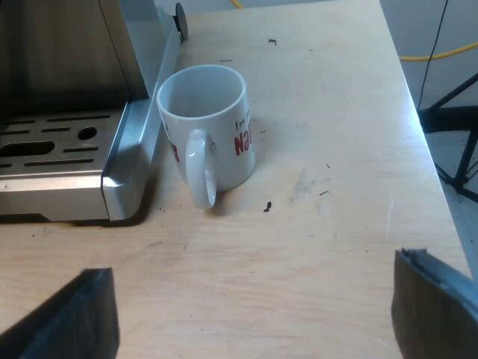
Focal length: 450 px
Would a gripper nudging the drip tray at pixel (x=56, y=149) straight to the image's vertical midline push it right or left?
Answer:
right
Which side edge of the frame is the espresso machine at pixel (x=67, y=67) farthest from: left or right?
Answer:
right
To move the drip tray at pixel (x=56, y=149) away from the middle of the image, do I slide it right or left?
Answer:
left
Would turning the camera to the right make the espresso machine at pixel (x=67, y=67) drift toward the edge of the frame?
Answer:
yes
